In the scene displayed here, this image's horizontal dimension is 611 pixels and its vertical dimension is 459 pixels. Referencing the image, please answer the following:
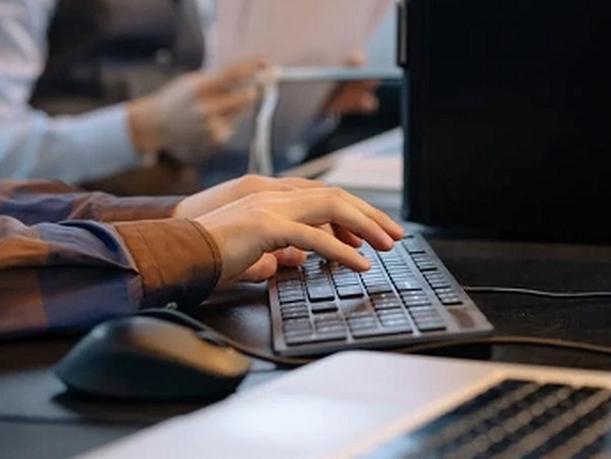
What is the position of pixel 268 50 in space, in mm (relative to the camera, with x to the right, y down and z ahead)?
(-59, -285, 2147)

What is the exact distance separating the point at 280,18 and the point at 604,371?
1.40 meters

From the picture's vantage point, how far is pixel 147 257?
0.89 metres

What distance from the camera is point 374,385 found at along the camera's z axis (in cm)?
67

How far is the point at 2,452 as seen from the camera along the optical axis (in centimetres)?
63

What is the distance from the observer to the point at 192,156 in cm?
233

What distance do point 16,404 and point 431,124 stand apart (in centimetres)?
67

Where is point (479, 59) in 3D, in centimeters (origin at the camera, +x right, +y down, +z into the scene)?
(16, -16, 126)

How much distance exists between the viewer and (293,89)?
2.18 metres

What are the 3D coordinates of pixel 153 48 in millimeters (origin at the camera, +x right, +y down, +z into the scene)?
(-293, -347, 2582)

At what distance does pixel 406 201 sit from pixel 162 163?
107 cm

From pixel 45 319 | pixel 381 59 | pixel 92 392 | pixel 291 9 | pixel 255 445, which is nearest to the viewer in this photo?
pixel 255 445

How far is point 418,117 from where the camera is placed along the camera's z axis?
51.2 inches

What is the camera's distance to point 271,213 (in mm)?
974

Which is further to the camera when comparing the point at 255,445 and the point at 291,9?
the point at 291,9

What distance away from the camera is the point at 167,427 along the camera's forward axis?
1.95ft

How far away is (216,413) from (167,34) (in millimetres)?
2046

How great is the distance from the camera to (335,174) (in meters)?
1.71

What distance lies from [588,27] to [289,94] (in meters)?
1.00

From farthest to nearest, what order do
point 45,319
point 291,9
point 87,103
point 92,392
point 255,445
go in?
point 87,103
point 291,9
point 45,319
point 92,392
point 255,445

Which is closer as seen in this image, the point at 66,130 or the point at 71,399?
the point at 71,399

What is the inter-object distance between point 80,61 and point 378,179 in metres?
0.99

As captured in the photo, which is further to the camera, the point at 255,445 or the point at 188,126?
the point at 188,126
